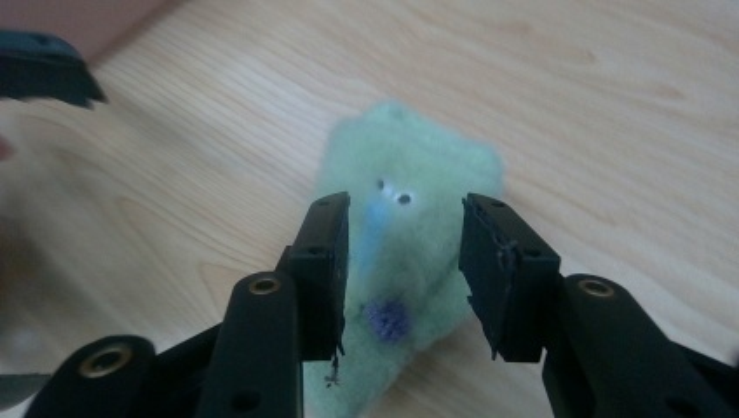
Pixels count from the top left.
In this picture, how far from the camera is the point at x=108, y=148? around 0.202 m
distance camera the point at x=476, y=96 around 0.211 m
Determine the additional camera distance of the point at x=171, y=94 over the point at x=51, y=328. around 0.052 m
